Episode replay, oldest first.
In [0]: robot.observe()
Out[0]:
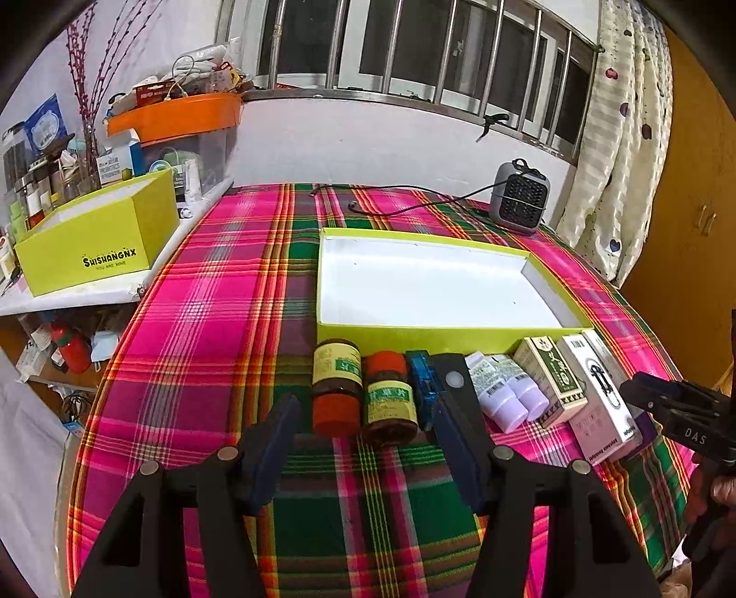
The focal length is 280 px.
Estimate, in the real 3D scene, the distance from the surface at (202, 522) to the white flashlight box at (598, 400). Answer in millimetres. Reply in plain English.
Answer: Roughly 239 mm.
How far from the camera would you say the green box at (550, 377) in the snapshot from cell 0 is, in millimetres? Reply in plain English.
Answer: The green box at (550, 377) in the snapshot from cell 0 sits about 177 mm away.
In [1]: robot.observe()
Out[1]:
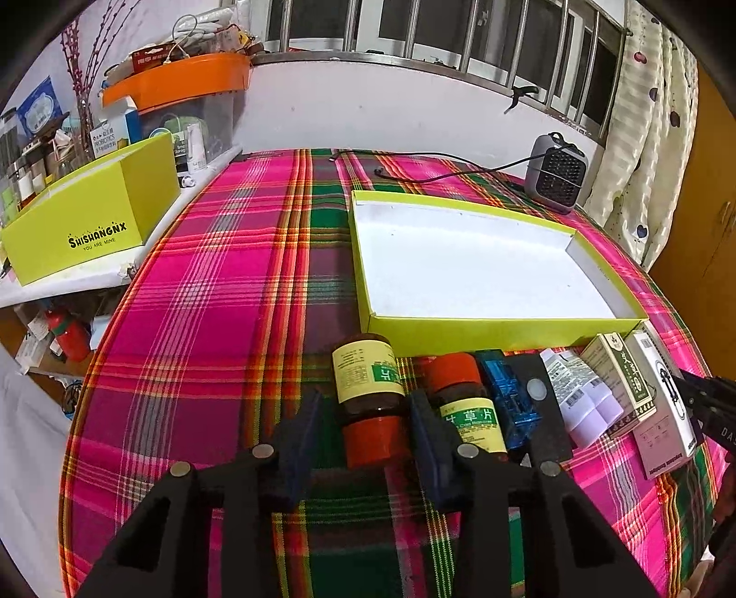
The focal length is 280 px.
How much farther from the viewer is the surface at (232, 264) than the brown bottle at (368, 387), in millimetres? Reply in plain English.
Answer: 94 mm, approximately.
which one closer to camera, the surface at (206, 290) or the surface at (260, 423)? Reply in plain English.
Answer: Pretty sure it's the surface at (260, 423).
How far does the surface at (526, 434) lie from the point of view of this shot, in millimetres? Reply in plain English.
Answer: 106 mm.
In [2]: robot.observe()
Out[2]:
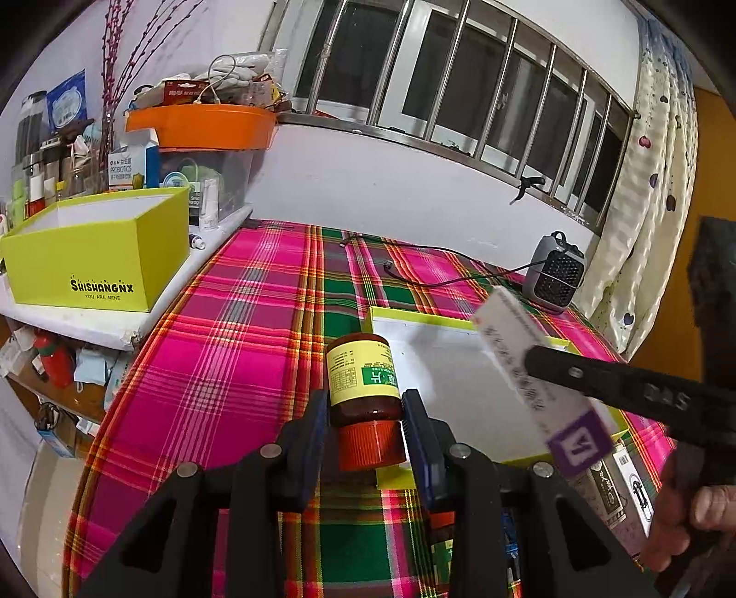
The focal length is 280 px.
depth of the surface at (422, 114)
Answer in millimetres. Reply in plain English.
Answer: I'd estimate 568 mm.
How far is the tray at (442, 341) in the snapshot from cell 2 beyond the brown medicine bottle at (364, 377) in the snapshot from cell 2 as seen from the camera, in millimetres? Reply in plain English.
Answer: 169 mm.
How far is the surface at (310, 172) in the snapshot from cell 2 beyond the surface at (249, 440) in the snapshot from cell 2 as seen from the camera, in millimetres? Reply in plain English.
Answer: Just about 415 mm.
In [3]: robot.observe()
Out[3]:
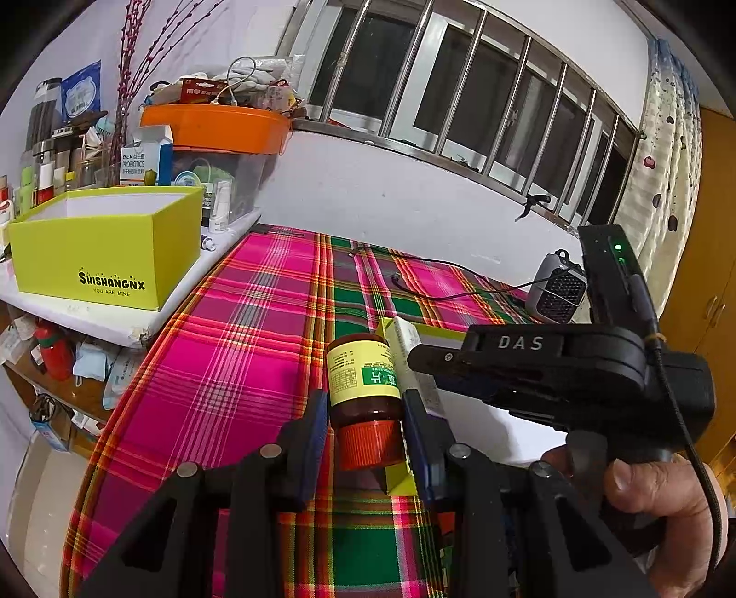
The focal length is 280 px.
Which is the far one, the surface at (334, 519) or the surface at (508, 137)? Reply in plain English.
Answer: The farther one is the surface at (508, 137).
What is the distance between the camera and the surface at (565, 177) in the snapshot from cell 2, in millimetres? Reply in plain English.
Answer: It's 666 mm away.
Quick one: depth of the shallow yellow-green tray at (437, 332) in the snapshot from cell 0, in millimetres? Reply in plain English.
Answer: The shallow yellow-green tray at (437, 332) in the snapshot from cell 0 sits about 202 mm away.
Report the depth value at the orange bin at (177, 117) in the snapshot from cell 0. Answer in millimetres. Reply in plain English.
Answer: Estimated at 321 mm.
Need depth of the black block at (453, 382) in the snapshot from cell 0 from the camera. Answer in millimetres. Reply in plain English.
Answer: Close to 179 mm.
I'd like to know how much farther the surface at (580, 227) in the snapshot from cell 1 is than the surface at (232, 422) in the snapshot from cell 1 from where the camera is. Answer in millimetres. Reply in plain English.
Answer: It's 259 mm farther away.
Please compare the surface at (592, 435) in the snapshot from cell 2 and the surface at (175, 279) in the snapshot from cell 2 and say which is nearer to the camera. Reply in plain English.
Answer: The surface at (592, 435) in the snapshot from cell 2 is nearer.
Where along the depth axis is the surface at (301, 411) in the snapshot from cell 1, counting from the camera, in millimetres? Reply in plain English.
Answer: The surface at (301, 411) in the snapshot from cell 1 sits about 99 mm away.
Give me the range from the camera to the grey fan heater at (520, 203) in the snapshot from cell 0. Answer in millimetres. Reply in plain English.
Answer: Roughly 455 mm from the viewpoint.
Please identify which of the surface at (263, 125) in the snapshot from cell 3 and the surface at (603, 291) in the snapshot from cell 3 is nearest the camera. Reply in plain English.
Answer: Going with the surface at (603, 291) in the snapshot from cell 3.
